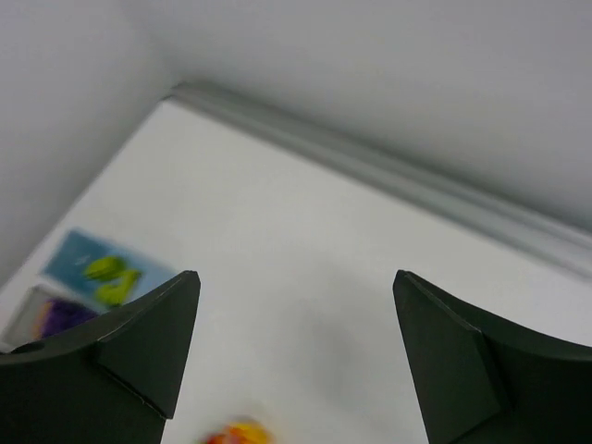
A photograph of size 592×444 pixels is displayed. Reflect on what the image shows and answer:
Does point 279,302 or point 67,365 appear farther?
point 279,302

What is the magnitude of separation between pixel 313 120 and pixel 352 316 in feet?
0.957

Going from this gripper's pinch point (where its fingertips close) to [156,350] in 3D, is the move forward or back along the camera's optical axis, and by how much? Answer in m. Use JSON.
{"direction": "back", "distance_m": 0.045}

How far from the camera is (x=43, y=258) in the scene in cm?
60.1

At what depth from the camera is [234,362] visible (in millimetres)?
423

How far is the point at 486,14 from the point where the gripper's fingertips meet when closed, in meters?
0.245

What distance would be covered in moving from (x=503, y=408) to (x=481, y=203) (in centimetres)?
38.5

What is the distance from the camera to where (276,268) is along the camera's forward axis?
45.9 centimetres

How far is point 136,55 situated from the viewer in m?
0.715

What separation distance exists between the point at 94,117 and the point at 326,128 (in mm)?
479

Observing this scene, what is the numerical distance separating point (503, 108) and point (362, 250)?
0.674 ft

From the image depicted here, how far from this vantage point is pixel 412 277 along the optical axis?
0.430 feet

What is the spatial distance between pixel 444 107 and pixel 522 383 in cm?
34.4

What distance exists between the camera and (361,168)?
48.4 centimetres

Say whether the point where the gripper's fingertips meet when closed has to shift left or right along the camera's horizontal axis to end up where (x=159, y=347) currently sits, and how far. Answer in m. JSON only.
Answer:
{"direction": "left", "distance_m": 0.039}

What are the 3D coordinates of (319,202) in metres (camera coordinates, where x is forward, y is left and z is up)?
(0.481, -0.022, 0.032)

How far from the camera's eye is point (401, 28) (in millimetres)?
309

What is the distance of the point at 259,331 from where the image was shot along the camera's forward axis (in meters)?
0.429

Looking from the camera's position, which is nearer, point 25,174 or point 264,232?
point 264,232

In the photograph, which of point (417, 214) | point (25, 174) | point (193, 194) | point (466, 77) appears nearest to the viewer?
point (466, 77)

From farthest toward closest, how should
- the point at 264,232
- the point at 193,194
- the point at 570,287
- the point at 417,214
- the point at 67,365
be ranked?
1. the point at 193,194
2. the point at 264,232
3. the point at 417,214
4. the point at 570,287
5. the point at 67,365

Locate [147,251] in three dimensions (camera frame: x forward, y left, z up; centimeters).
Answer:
(53.7, 23.0, -3.6)

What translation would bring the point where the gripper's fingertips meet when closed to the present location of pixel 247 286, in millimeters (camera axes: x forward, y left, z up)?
(312, 67, -54)

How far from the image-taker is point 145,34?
635 millimetres

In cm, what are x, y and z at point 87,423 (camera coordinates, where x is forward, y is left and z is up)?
(7.1, 4.2, -3.9)

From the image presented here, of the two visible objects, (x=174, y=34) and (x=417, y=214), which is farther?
(x=174, y=34)

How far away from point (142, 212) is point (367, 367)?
0.413 metres
